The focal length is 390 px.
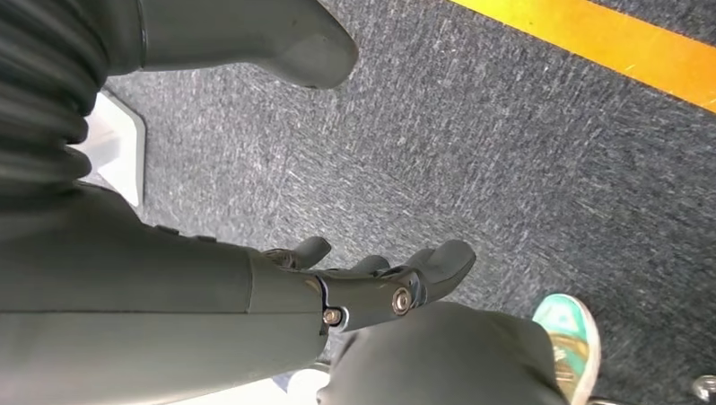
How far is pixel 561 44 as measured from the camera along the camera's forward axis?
519mm

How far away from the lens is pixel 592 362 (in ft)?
1.873

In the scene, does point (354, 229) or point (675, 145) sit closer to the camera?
point (675, 145)

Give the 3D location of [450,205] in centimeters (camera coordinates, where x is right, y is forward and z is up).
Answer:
(16.6, 68.7, -0.5)

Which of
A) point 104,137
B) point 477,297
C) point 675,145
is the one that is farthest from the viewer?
point 104,137

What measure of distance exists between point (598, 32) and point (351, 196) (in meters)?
0.487

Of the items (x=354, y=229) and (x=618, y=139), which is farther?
(x=354, y=229)

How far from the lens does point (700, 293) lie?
535 mm

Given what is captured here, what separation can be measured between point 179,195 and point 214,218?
140mm

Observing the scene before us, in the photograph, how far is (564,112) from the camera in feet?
1.786

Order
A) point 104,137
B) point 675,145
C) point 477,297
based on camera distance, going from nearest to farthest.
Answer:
point 675,145 → point 477,297 → point 104,137

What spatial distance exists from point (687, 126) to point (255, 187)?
0.803 metres

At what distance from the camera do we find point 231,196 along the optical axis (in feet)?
3.219

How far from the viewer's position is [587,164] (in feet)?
1.813

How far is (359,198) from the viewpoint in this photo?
0.782 metres

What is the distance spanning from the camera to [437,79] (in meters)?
0.621

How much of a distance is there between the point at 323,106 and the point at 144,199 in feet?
2.533

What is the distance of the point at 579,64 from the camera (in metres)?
0.516

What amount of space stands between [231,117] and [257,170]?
13.1 cm

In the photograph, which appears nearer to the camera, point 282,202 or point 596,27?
point 596,27

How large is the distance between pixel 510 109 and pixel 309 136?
0.389 m

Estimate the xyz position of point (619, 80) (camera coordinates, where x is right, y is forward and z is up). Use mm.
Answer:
(344, 499, 161)

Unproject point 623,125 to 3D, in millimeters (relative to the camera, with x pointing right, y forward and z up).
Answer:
(360, 514, 105)
